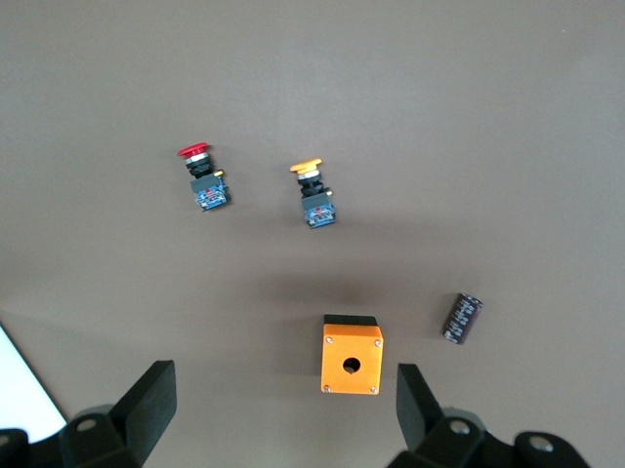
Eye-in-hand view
### Quick one: the point at (57, 425) nearer the lens than the point at (398, 149)? True or false?
false

### please estimate depth for the point at (395, 263)
0.498 metres

### dist the point at (423, 86) to the point at (26, 139)?
0.497 metres

### Estimate the distance between the camera and the point at (423, 86).
0.450 metres

### What's the distance from my viewpoint to the point at (26, 139)?
0.472 metres

